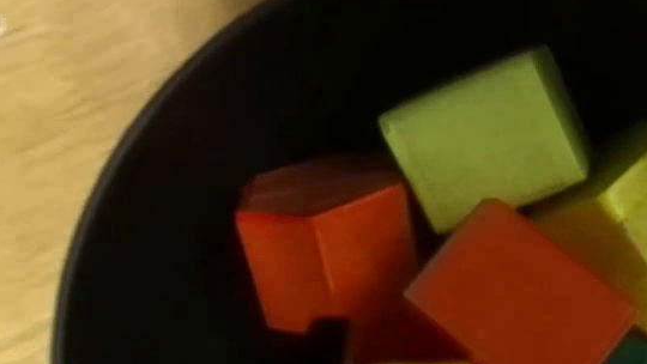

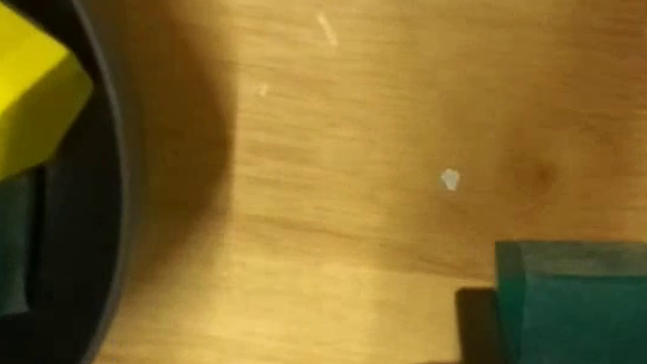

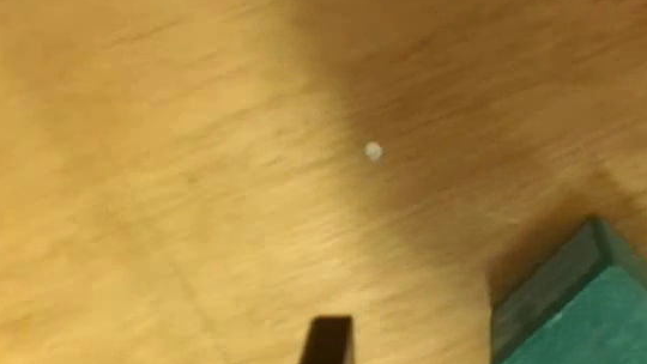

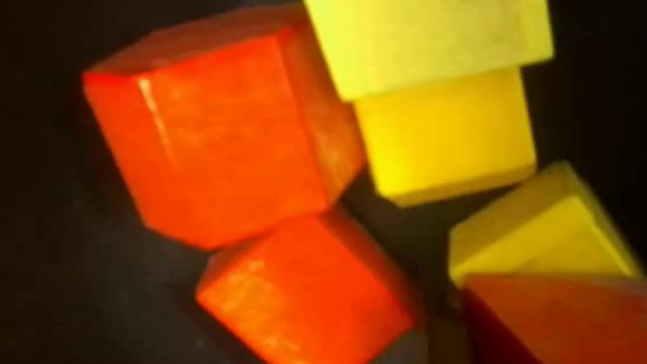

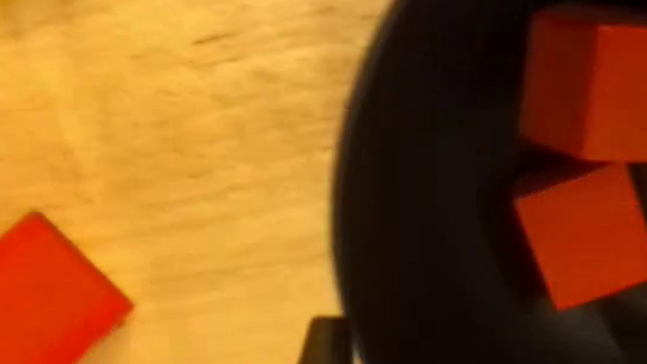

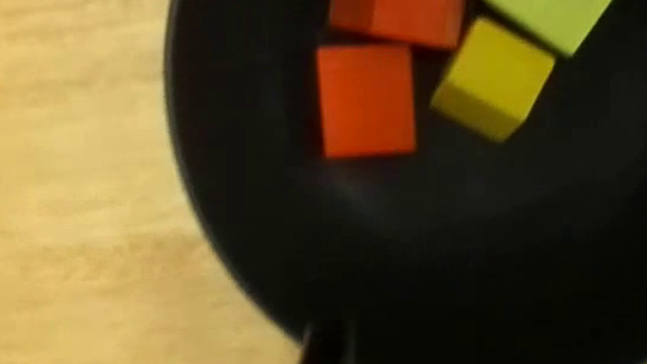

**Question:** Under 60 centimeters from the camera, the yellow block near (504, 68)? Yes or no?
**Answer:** Yes

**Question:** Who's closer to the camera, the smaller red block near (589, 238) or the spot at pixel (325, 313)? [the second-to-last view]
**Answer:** smaller red block near (589, 238)

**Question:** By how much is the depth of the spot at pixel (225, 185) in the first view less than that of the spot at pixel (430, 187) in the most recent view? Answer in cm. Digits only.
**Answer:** 10

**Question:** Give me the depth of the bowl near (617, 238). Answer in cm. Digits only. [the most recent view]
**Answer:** 27

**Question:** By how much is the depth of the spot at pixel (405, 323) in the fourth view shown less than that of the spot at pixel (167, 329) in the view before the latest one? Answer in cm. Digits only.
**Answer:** 10

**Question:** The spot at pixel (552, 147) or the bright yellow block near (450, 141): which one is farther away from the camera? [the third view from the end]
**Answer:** spot at pixel (552, 147)

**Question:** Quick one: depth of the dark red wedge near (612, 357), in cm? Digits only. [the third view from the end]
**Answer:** 13

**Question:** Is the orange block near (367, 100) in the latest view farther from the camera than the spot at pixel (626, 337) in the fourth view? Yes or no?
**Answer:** Yes

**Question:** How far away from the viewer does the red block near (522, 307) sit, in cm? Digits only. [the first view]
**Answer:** 16

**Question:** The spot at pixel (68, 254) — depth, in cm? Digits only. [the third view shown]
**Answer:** 25

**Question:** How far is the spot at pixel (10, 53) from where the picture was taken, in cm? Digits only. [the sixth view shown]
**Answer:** 29

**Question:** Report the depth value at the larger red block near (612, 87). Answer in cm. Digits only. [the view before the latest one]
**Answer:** 18

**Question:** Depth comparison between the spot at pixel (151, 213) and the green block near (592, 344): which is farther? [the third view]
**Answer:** spot at pixel (151, 213)

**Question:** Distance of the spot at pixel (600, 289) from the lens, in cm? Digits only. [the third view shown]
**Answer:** 19

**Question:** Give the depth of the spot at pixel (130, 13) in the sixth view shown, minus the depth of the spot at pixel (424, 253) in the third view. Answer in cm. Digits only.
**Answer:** 5

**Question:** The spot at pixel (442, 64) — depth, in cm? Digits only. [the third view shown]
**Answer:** 22

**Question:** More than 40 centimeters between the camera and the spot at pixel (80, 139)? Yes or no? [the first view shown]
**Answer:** No

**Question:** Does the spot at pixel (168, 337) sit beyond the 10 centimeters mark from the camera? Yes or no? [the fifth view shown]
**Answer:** Yes

